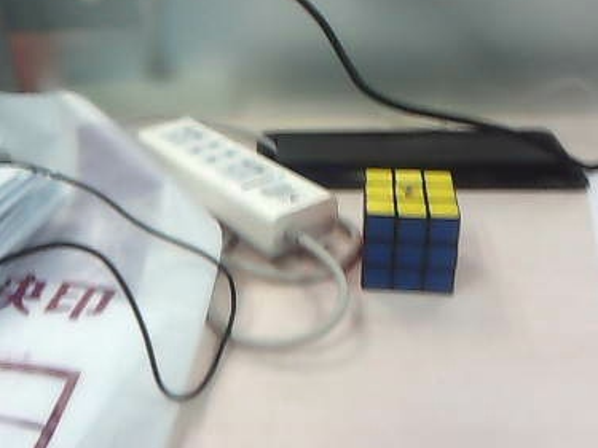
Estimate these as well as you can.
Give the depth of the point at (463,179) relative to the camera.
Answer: Somewhere near 59.4 cm.
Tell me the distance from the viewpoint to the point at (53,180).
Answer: The camera is 46.2 cm from the point at (53,180).
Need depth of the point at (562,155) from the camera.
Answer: I'd say 61.3 cm.
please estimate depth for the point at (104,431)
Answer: It's about 34.4 cm away.
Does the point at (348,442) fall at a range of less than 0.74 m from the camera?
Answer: yes
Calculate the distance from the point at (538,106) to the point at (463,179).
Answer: Around 17.3 cm, point to point.
